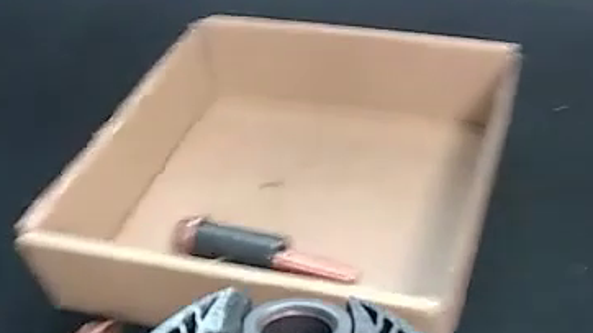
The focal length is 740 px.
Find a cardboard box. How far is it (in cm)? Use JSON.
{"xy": [349, 141], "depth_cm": 35.6}
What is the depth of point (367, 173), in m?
0.339
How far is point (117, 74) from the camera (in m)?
0.419
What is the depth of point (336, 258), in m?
0.301
